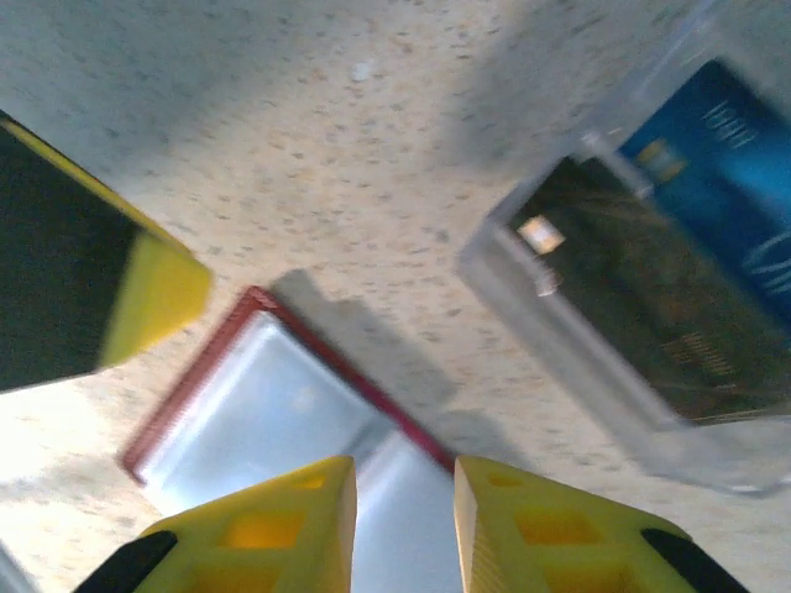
Operator: How far apart are the fingertips and the dark vip card at (701, 340)? In m, please. Format: JSON
Robot: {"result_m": 0.094}
Operator: In which direction and by how much should the end effector translate sideways to align with the thin bluish credit card at (712, 148)? In m, please. Format: JSON Positive means right.
Robot: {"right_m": 0.078}
Operator: What's the approach-axis offset to the thin bluish credit card at (712, 148) from the fingertips? In m, please. Format: JSON
Robot: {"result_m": 0.058}
Operator: For the thin bluish credit card at (712, 148), give the up-or-down offset from the gripper's boresight in the wrist image. In m, please. Format: JSON Use signs: + is up.
Robot: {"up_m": 0.053}
